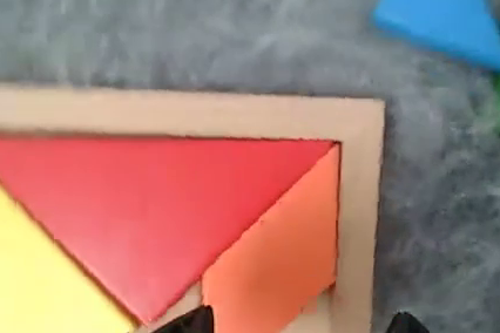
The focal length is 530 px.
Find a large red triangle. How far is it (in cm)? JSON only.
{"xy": [146, 210], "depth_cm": 13.8}
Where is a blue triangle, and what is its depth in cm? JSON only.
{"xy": [433, 4], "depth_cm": 12.6}
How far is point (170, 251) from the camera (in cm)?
13.8
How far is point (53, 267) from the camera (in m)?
0.142
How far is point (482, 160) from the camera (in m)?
0.137
